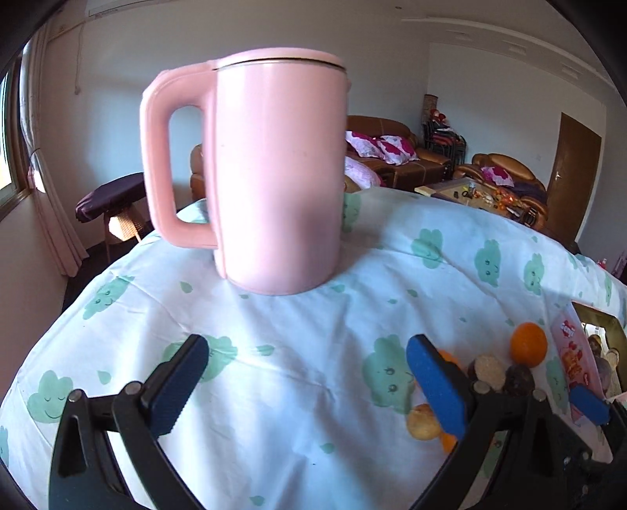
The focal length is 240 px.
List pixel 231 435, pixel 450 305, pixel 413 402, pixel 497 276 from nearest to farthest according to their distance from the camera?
pixel 231 435 < pixel 413 402 < pixel 450 305 < pixel 497 276

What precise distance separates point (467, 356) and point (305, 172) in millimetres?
207

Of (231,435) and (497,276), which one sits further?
(497,276)

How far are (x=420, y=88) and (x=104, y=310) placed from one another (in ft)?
15.827

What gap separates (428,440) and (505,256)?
26.7cm

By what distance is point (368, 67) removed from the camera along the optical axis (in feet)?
7.398

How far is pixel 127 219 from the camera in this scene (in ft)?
3.995

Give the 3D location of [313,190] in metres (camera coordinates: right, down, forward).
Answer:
(0.006, -0.062, 0.185)

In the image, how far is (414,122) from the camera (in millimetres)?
3306

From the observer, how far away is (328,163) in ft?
0.586

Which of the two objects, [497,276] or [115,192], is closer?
[497,276]

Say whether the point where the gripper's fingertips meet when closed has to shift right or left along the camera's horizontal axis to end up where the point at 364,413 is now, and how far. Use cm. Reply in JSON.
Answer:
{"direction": "right", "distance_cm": 3.9}

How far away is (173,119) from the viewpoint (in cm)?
146.2

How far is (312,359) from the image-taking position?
0.563 ft

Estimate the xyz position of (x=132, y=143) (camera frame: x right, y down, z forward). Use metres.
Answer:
(-1.383, -0.988, 1.335)

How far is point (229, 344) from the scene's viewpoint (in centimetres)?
18.2

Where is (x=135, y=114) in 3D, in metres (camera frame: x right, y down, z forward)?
(-1.334, -1.200, 1.214)

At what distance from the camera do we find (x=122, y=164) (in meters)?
1.359

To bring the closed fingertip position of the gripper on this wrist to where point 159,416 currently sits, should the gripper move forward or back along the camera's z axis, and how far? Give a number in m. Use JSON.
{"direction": "back", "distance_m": 0.074}

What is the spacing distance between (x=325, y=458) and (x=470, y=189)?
209.9 centimetres

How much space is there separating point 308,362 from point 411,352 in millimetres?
88

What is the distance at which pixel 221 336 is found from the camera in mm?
187

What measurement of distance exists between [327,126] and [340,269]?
6.04 inches

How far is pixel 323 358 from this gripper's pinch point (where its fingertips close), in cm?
5.5

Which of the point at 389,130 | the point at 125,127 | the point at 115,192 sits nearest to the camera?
the point at 115,192

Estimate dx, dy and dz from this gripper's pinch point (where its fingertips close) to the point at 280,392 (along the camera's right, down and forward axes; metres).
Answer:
(-0.017, 0.050, 0.018)

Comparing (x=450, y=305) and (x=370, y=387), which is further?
(x=450, y=305)
